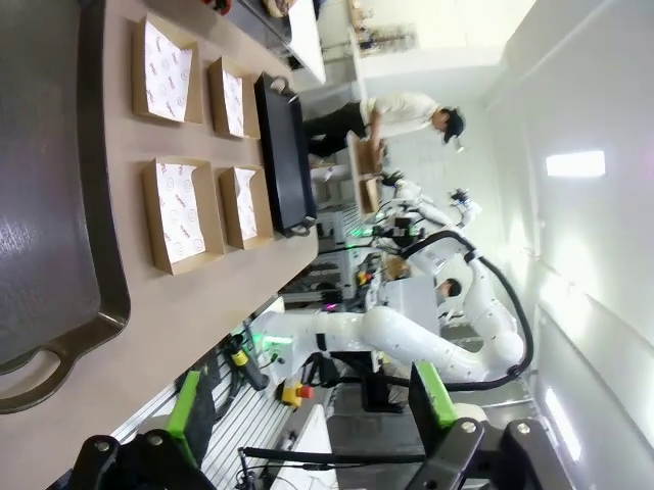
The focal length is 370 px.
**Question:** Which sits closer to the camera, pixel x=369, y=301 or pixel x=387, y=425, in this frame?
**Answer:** pixel x=369, y=301

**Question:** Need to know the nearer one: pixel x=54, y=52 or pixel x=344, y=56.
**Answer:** pixel x=54, y=52

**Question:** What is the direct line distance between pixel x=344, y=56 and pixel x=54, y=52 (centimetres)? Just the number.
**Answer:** 412

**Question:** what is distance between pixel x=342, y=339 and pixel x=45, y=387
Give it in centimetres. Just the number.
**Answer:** 83

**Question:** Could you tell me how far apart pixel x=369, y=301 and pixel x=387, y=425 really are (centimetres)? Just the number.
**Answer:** 188

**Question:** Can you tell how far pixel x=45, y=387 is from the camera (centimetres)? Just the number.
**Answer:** 22

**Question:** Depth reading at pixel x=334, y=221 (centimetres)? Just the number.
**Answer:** 251

